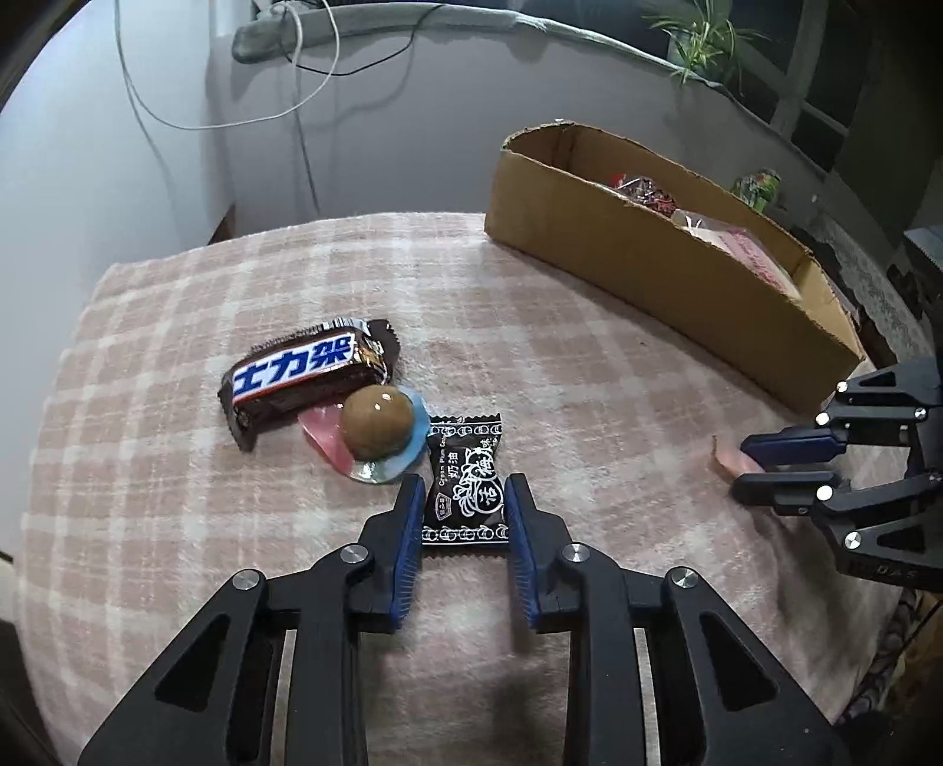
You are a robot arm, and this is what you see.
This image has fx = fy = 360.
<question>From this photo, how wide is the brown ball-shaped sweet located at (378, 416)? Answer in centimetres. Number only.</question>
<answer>2.6</answer>
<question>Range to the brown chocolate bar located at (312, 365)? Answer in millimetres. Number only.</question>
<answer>127</answer>
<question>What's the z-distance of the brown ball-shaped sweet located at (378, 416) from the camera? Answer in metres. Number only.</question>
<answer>0.121</answer>
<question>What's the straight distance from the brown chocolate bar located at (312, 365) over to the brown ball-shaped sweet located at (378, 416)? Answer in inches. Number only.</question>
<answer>1.3</answer>
